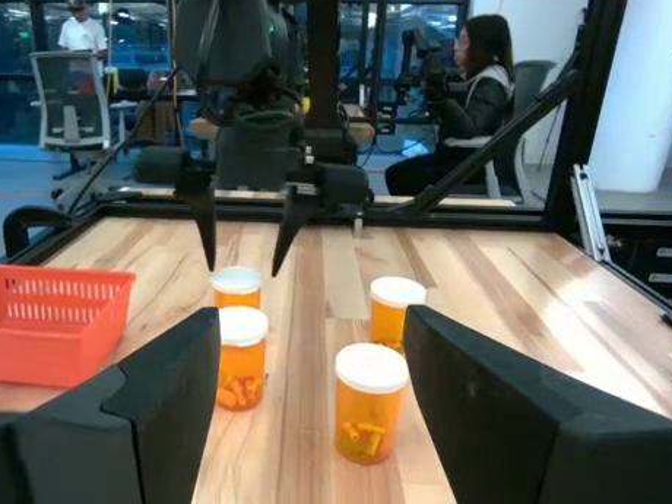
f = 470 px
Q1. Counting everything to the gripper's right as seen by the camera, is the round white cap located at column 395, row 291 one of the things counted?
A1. Yes.

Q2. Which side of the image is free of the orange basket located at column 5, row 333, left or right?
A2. Right.

